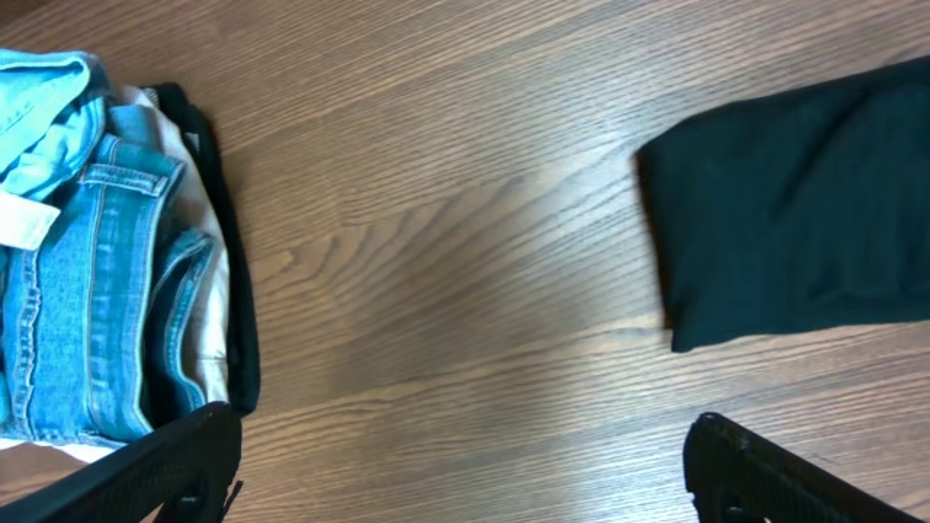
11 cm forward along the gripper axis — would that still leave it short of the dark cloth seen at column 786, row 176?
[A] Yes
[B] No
A
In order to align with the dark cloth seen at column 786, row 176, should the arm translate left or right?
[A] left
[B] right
B
